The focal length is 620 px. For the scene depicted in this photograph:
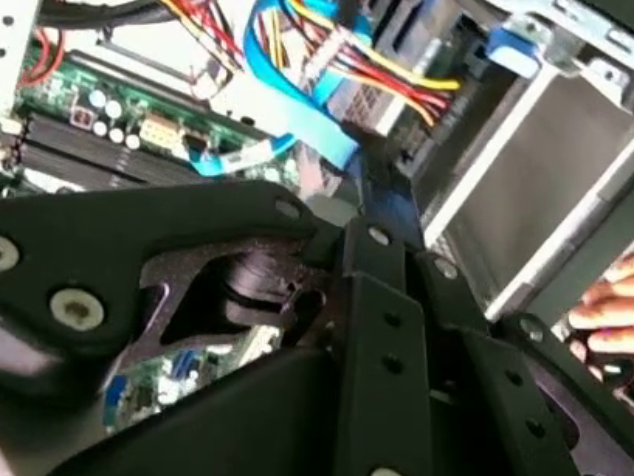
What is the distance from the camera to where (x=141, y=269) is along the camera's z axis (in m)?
0.083

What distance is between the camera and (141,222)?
0.090 m

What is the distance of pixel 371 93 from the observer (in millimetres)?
247

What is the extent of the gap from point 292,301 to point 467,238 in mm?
234

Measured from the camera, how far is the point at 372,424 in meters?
0.072

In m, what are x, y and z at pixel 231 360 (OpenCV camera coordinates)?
(-0.064, 0.093, 0.467)

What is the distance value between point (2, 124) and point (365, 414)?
0.317 meters

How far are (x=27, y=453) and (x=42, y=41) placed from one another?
0.295m

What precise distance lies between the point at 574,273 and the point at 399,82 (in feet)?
0.349

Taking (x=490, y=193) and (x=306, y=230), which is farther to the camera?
(x=490, y=193)

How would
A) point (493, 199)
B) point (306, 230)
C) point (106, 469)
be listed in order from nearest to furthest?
1. point (106, 469)
2. point (306, 230)
3. point (493, 199)

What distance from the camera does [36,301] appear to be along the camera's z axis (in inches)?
2.74

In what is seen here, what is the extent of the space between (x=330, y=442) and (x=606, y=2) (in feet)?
0.540

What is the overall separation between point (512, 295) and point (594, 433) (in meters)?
0.152

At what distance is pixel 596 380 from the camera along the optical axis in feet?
0.369

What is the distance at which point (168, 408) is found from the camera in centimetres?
7.3

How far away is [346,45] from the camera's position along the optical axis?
0.614 ft

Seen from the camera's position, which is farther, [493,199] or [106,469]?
[493,199]

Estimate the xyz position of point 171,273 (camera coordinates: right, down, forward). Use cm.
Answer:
(-2.2, 0.5, 9.5)

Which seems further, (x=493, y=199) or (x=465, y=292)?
(x=493, y=199)

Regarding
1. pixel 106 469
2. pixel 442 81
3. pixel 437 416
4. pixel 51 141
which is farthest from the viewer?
pixel 51 141

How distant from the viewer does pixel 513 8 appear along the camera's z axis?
180 millimetres

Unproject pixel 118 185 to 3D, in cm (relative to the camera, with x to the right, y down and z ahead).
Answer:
(-11.8, -3.2, 37.0)
